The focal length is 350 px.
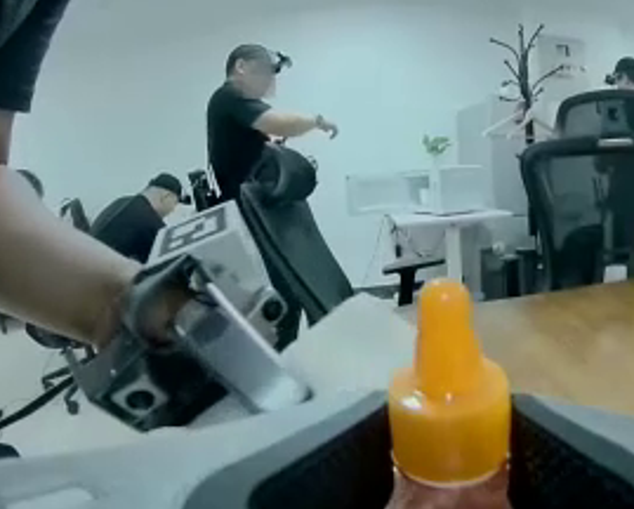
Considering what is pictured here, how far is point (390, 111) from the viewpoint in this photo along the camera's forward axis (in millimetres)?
2718

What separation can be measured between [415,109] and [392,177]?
3.112ft

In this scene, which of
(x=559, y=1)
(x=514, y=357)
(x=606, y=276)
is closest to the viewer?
(x=514, y=357)

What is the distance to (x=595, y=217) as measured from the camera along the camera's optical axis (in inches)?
30.66

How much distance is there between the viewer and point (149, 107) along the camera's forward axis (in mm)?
3083

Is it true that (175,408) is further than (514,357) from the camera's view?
No

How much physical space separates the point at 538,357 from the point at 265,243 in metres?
0.69

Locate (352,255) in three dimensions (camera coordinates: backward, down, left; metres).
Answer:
(-2.939, 0.012, -0.280)

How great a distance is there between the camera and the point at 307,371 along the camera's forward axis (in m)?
0.18

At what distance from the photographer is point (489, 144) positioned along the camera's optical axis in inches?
80.22

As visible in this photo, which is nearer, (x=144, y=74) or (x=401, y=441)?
(x=401, y=441)

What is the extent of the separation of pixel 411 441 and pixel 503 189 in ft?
7.49

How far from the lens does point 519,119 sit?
1.50 m

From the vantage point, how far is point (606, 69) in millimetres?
2160

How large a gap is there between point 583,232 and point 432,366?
103.3 centimetres

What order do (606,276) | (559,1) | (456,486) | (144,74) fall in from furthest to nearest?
(144,74), (559,1), (606,276), (456,486)

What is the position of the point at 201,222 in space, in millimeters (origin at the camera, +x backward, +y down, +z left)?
(-284, -23, 88)

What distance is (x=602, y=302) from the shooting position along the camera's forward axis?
42.7cm

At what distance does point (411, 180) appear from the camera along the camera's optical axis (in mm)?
2093

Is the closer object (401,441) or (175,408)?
(401,441)

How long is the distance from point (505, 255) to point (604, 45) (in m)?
2.34

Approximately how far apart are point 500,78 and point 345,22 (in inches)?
55.84

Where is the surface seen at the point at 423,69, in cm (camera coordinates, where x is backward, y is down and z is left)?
(-261.5, -152.8, -78.8)
